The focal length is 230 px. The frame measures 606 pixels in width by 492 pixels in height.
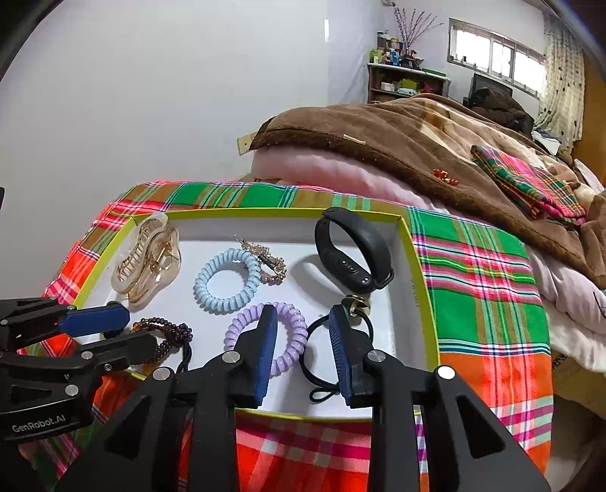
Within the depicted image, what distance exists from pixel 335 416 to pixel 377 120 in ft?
1.656

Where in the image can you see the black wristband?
(352,253)

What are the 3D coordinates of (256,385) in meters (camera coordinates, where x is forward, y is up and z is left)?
(0.069, -0.044, 0.015)

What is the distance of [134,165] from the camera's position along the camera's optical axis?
0.675 m

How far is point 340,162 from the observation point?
348 millimetres

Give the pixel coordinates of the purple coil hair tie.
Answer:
(296, 333)

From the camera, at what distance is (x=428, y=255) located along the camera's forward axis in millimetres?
190

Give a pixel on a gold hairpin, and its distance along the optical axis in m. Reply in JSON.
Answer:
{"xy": [265, 259], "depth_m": 0.182}

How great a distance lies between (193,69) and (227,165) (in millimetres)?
514

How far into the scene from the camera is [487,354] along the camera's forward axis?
12.0 centimetres

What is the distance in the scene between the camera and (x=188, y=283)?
0.182 meters

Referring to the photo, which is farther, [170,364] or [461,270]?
[461,270]

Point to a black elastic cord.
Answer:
(322, 372)

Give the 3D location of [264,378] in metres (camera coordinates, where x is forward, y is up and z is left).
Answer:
(0.078, -0.047, 0.014)

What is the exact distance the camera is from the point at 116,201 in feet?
0.986

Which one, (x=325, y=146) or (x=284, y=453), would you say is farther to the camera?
(x=325, y=146)

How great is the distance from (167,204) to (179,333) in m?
0.204

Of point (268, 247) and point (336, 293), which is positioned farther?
point (268, 247)

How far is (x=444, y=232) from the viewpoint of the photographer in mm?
208

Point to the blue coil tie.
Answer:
(227, 282)

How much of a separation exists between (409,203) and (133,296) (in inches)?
14.18

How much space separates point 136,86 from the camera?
512mm
